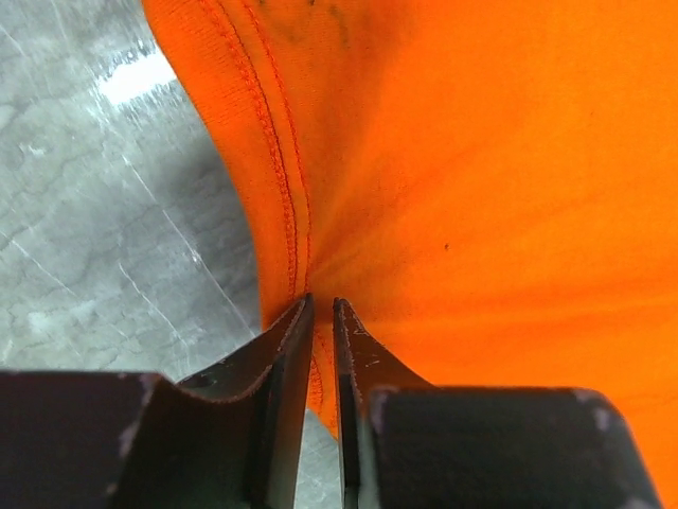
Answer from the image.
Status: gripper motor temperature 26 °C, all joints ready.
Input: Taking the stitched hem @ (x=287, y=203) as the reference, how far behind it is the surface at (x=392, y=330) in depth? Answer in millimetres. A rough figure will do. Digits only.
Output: 29
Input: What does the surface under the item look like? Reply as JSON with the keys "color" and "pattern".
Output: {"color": "grey", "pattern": "marbled with pale streaks"}
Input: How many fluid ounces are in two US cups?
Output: 16 fluid ounces
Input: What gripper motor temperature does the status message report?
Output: The gripper motor temperature is 26 °C.
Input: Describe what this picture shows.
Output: A dark two-fingered gripper is at the stitched edge of a piece of bright orange fabric lying on a grey surface.
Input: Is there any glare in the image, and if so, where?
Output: Yes, there is a bright reflection on the grey surface near the upper left.
